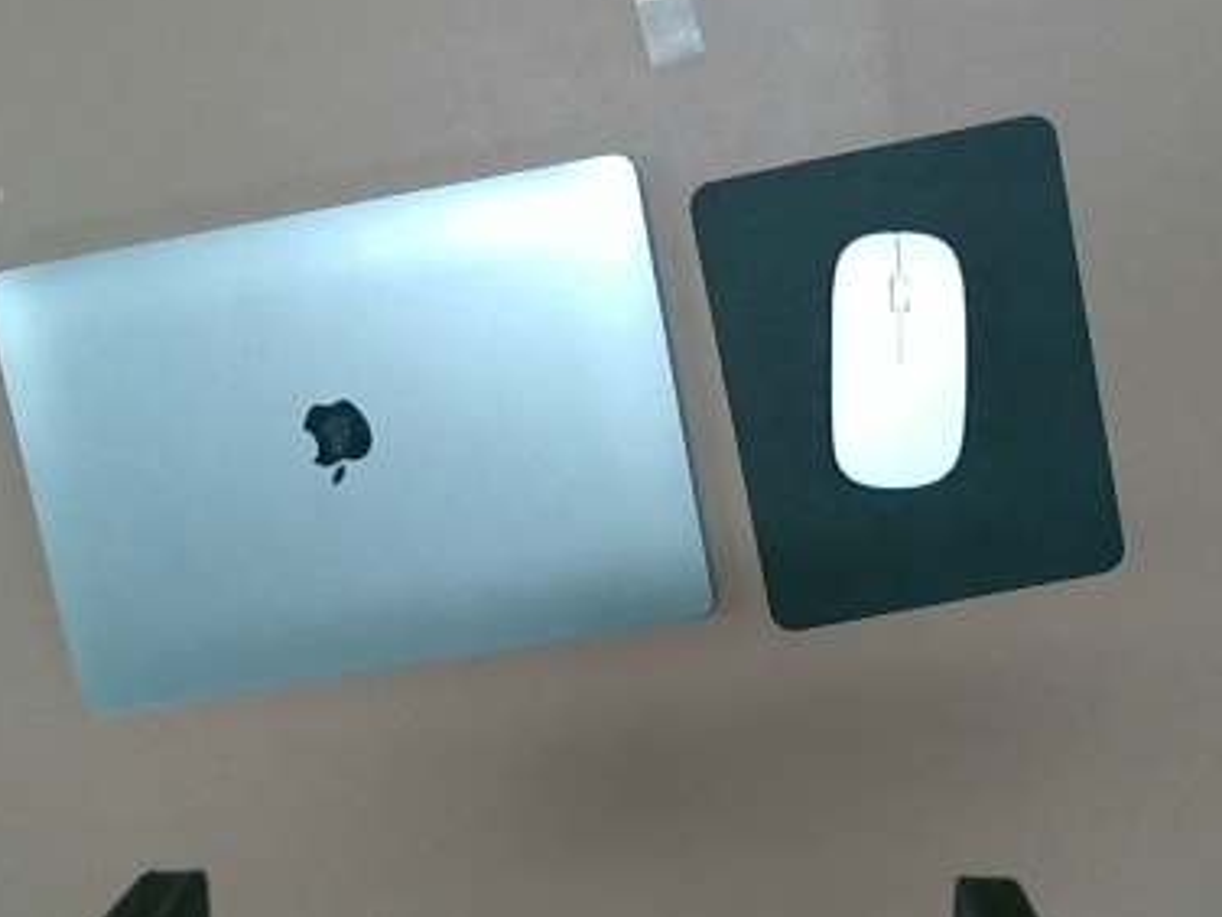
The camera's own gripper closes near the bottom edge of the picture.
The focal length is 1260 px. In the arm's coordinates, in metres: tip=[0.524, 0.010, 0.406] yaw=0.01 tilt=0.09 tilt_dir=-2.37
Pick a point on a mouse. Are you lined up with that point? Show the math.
Mouse: pixel (898, 359)
Spot straight below the gripper: (698, 433)
Offset right in the picture ≈ 0.089 m
Offset up in the picture ≈ 0.032 m
Picture right, in the arm's axes = (cos(yaw), sin(yaw)) = (cos(0.01), sin(0.01)) = (1.000, 0.010)
Picture up, in the arm's axes = (-sin(yaw), cos(yaw)) = (-0.010, 1.000)
Move = offset right · picture right + offset up · picture up = 0.089 · (1.000, 0.010) + 0.032 · (-0.010, 1.000) = (0.089, 0.033) m
Goal = tip + move = (0.524, 0.010) + (0.089, 0.033) = (0.613, 0.043) m
Length of the move = √(0.089² + 0.033²) = 0.095 m
Lined up (within 0.02 m)? 0.095 ≥ 0.02, so no
